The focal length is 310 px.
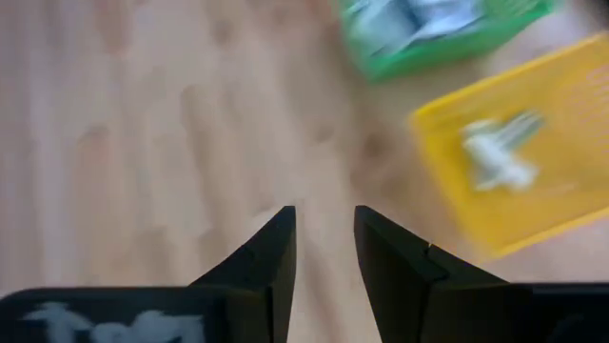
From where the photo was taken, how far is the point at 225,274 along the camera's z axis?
61 millimetres

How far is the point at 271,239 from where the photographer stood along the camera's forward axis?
78 mm

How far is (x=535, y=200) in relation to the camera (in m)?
0.247

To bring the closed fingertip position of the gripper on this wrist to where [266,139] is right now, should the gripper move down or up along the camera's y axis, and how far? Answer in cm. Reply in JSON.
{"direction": "up", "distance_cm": 5.0}

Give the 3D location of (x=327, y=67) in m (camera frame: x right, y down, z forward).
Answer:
(0.024, -0.104, 0.306)

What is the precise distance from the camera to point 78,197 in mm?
314

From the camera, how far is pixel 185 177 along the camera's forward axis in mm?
302

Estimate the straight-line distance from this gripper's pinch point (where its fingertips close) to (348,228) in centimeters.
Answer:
16.4

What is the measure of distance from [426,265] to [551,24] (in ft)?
1.095

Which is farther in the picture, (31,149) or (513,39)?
(31,149)

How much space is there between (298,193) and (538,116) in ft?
0.701

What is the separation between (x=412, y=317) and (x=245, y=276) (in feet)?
0.119

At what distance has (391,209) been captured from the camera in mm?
266

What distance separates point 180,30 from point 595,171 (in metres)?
0.415

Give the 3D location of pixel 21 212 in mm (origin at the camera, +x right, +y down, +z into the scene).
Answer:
(-295, 43, 320)

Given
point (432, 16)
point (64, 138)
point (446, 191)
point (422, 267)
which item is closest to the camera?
point (422, 267)

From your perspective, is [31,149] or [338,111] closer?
[338,111]

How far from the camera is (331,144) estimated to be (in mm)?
287

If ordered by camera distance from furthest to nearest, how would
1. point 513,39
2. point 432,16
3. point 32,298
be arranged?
1. point 513,39
2. point 432,16
3. point 32,298

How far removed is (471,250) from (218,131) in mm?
251

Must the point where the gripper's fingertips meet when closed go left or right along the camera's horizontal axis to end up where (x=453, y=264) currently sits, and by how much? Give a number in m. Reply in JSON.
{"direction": "right", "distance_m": 0.021}

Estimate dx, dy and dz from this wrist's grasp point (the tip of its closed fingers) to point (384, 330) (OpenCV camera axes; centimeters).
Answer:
(1.1, 2.3, -2.8)

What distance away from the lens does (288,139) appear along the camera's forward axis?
0.966 ft

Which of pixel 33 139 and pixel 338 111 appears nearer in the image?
pixel 338 111

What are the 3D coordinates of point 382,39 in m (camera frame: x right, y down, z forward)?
(0.067, -0.112, 0.260)

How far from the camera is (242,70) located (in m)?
0.319

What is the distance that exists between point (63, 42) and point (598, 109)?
54.6cm
